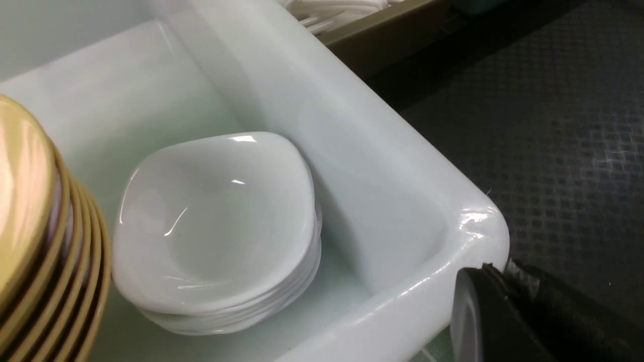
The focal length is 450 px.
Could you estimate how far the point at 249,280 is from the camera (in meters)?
0.279

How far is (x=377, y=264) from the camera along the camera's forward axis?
293mm

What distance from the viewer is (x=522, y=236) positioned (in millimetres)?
343

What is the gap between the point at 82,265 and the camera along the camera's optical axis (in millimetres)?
243

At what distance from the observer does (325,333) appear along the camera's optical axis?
6.55 inches

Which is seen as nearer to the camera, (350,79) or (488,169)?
(350,79)

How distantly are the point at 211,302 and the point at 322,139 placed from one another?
0.116m

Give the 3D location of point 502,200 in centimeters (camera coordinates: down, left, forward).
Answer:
(1.1, -14.2, 36.3)

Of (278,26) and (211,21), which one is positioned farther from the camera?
(211,21)

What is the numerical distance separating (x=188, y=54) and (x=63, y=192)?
29.7 centimetres

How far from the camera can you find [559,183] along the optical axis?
1.208 ft

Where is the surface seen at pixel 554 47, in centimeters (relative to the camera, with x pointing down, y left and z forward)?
(-14.2, -23.4, 46.5)

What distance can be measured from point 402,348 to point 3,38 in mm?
523

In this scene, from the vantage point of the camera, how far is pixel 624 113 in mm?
406

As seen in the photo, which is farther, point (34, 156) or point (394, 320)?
point (34, 156)

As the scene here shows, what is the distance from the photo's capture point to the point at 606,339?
0.274 feet

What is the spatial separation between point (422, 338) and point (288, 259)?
120mm

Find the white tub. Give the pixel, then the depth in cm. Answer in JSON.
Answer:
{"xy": [402, 200], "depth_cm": 22.3}
